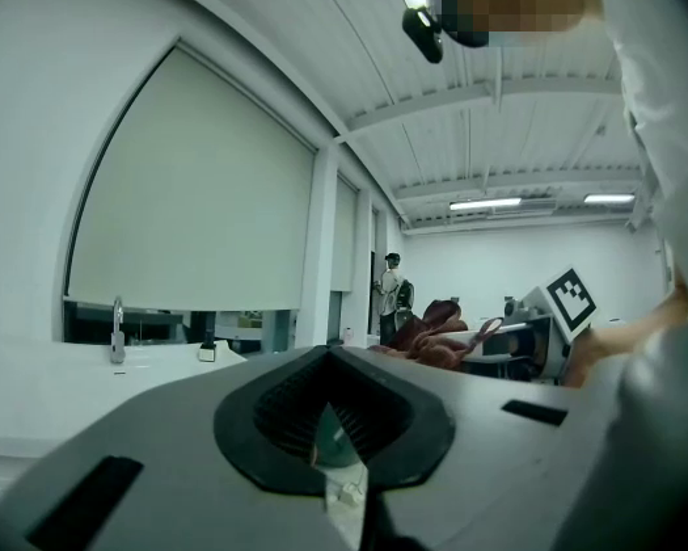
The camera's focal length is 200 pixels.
1. Which is nearest the camera out of the spot at pixel (231,105) and the spot at pixel (302,143)? Use a full sentence.
Of the spot at pixel (231,105) and the spot at pixel (302,143), the one in front from the camera's view is the spot at pixel (231,105).
2. i need the depth for the spot at pixel (423,299)
Measure in feet. Use a full sentence.
Relative to the camera, the spot at pixel (423,299) sits at a depth of 13.7 ft.
3. What's the depth to the spot at pixel (412,357) in feet? Use a full sentence.
The depth of the spot at pixel (412,357) is 0.7 ft.
4. What distance is there between the spot at pixel (423,299) and the spot at pixel (412,357) in feet? Use a full sentence.
The direct distance between the spot at pixel (423,299) and the spot at pixel (412,357) works out to 14.1 ft.
5. If I'm looking through this camera, how far away is the spot at pixel (399,211) in feet? Use a full sentence.
The spot at pixel (399,211) sits 12.1 ft from the camera.
6. What's the depth to the spot at pixel (224,152) in feet? Use a full sentence.
The spot at pixel (224,152) sits 3.2 ft from the camera.
7. If I'm looking through this camera, how far away is the spot at pixel (311,336) in feet? Use a full sentence.
The distance from the camera to the spot at pixel (311,336) is 5.2 ft.
